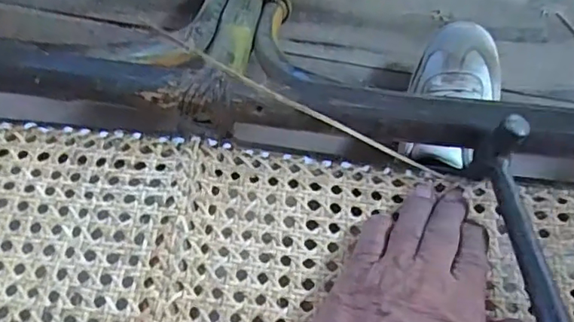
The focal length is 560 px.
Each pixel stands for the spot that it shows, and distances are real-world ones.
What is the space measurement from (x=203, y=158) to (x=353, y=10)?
0.391 meters

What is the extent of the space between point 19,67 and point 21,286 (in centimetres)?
14.5

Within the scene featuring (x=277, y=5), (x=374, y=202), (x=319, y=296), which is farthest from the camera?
(x=277, y=5)

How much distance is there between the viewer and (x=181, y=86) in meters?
0.362

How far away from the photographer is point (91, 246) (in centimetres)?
32.6

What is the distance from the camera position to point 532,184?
362 mm

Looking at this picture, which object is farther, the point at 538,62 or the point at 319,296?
the point at 538,62

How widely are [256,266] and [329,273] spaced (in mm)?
43

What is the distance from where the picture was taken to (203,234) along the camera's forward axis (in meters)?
0.332

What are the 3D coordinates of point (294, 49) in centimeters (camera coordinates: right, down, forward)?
(0.9, -13.3, 66.4)

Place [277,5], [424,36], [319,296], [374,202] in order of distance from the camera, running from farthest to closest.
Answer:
[424,36], [277,5], [374,202], [319,296]

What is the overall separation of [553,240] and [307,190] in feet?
0.504

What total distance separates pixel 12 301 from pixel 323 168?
0.198m

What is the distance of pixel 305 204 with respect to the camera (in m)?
0.349

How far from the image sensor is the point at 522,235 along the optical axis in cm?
31.1

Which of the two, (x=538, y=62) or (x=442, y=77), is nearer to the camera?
(x=442, y=77)

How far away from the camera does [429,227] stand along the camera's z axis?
0.320 metres

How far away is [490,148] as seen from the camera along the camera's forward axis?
1.117 ft

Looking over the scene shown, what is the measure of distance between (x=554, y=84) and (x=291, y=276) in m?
0.486

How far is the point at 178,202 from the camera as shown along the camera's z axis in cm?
34.1

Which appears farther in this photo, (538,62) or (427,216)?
(538,62)

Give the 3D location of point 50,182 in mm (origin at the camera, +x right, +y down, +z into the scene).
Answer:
(-148, 13, 348)

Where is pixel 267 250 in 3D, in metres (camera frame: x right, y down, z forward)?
(-0.011, 0.053, 0.331)
